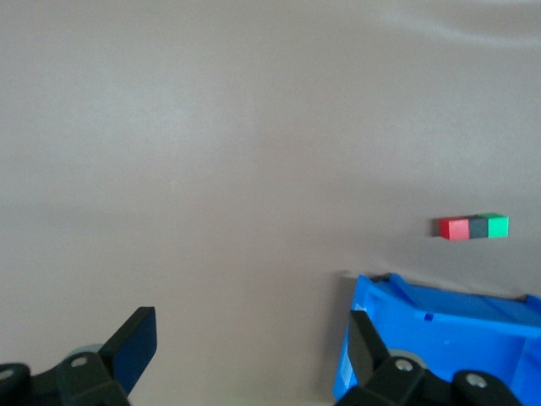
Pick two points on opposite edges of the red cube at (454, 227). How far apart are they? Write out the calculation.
Actual size ≈ 3.9 cm
Edge pixels: (454, 217), (454, 239)
Size in pixels = 239 − 217 = 22 px
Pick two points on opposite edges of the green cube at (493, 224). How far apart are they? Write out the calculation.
Actual size ≈ 4.2 cm
Edge pixels: (493, 213), (493, 237)
Size in pixels = 237 − 213 = 24 px
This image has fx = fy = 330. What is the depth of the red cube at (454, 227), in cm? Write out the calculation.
Depth = focal length × actual size / size in pixels = 330 × 3.9 / 22 = 58.5 cm
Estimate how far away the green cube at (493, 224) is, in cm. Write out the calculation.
Depth = focal length × actual size / size in pixels = 330 × 4.2 / 24 = 57.8 cm
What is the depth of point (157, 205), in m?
0.609
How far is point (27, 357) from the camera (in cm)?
66.8
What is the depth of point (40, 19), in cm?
56.3
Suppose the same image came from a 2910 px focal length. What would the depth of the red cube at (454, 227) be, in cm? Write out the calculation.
Depth = focal length × actual size / size in pixels = 2910 × 3.9 / 22 = 515.9 cm
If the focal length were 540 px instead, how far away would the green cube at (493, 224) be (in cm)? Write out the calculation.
Depth = focal length × actual size / size in pixels = 540 × 4.2 / 24 = 94.5 cm
